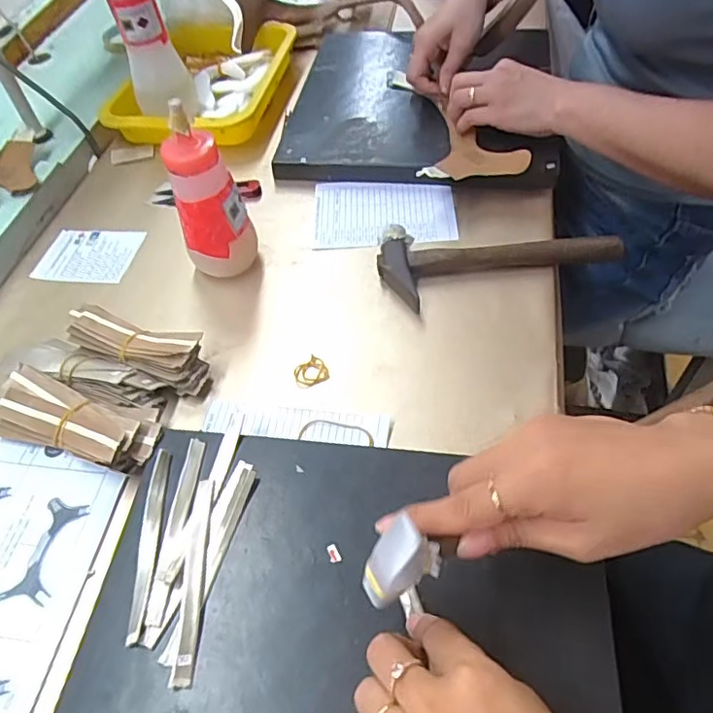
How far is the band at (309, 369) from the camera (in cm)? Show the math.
Endpoints: (294, 380), (327, 366)
Actual size ≈ 2.9 cm
Size in pixels = sqrt((327 - 294)^2 + (380 - 366)^2) = 36 px
Focal length ≈ 570 px
Depth = focal length * actual size / size in pixels = 570 * 2.9 / 36 = 45.9 cm
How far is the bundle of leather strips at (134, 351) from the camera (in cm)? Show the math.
Endpoints: (68, 333), (209, 369)
Actual size ≈ 12.1 cm
Size in pixels = sqrt((209 - 68)^2 + (369 - 333)^2) = 146 px
Depth = focal length * actual size / size in pixels = 570 * 12.1 / 146 = 47.2 cm
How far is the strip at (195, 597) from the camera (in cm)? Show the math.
Endpoints: (206, 480), (181, 689)
Actual size ≈ 13.0 cm
Size in pixels = sqrt((206 - 181)^2 + (689 - 480)^2) = 210 px
Depth = focal length * actual size / size in pixels = 570 * 13.0 / 210 = 35.3 cm
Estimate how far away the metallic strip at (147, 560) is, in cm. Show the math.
Endpoints: (162, 449), (135, 646)
Actual size ≈ 12.8 cm
Size in pixels = sqrt((162 - 135)^2 + (646 - 449)^2) = 199 px
Depth = focal length * actual size / size in pixels = 570 * 12.8 / 199 = 36.7 cm
